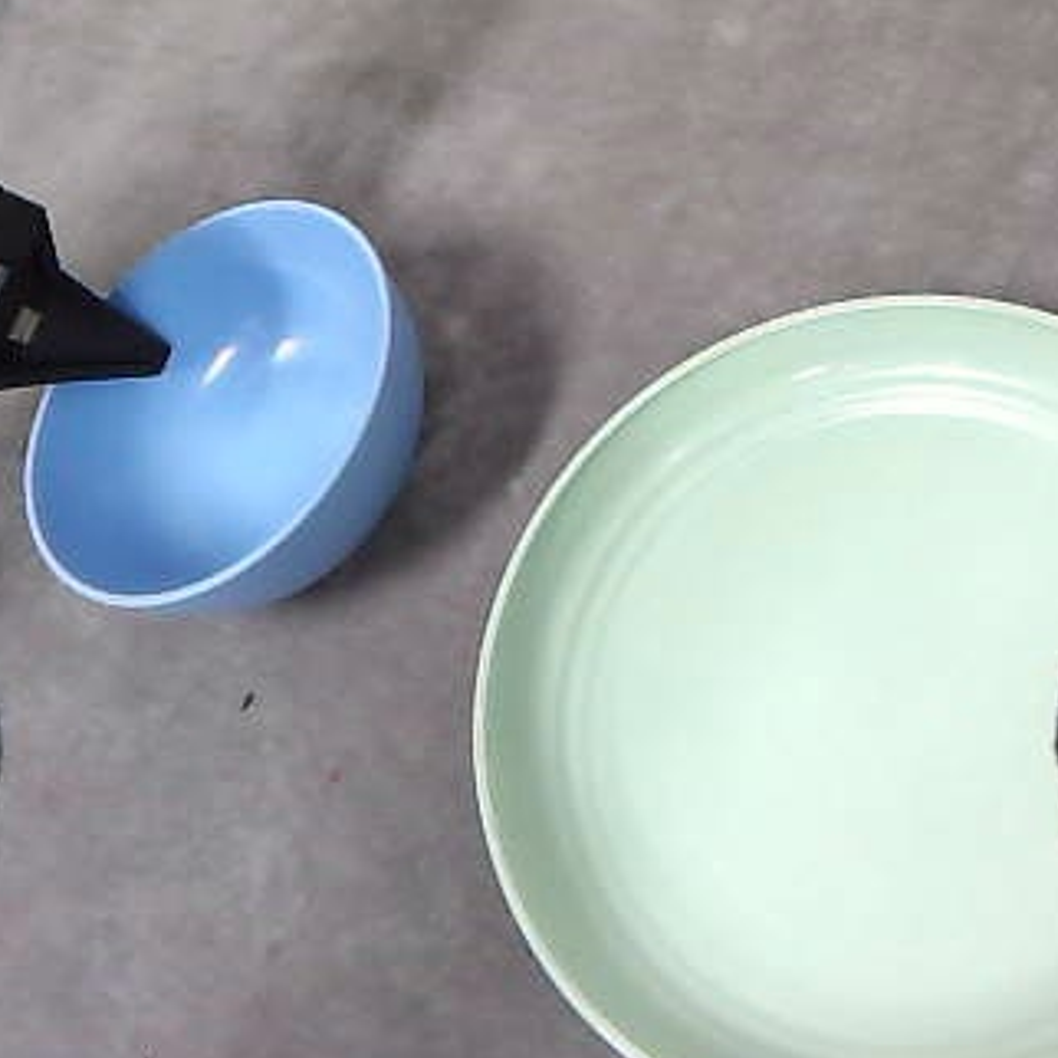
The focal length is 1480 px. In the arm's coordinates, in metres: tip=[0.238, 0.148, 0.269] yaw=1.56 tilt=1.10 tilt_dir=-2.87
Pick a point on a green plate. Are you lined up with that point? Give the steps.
Green plate: pixel (800, 606)
Going straight down, the gripper lands: below the image
Gap right in the image ≈ -0.044 m
Gap up in the image ≈ 0.130 m
Image right, in the arm's axes = (cos(yaw), sin(yaw)) = (cos(1.56), sin(1.56)) = (0.011, 1.000)
Image up, in the arm's axes = (-sin(yaw), cos(yaw)) = (-1.000, 0.011)
Move = gap right × image right + gap up × image up = -0.044 × (0.011, 1.000) + 0.130 × (-1.000, 0.011) = (-0.130, -0.043) m
Target = tip + move = (0.238, 0.148) + (-0.130, -0.043) = (0.108, 0.105) m
Length of the move = √((-0.130)² + (-0.043)²) = 0.137 m
Lined up (within 0.02 m)? 0.137 ≥ 0.02, so no
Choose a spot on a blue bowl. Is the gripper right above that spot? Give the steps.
Blue bowl: pixel (208, 484)
Going straight down, the gripper lands: below the image
Gap right in the image ≈ -0.229 m
Gap up in the image ≈ 0.208 m
Image right, in the arm's axes = (cos(yaw), sin(yaw)) = (cos(1.56), sin(1.56)) = (0.011, 1.000)
Image up, in the arm's axes = (-sin(yaw), cos(yaw)) = (-1.000, 0.011)
Move = gap right × image right + gap up × image up = -0.229 × (0.011, 1.000) + 0.208 × (-1.000, 0.011) = (-0.211, -0.227) m
Target = tip + move = (0.238, 0.148) + (-0.211, -0.227) = (0.027, -0.079) m
Length of the move = √((-0.211)² + (-0.227)²) = 0.310 m
Lined up (within 0.02 m)? 0.310 ≥ 0.02, so no
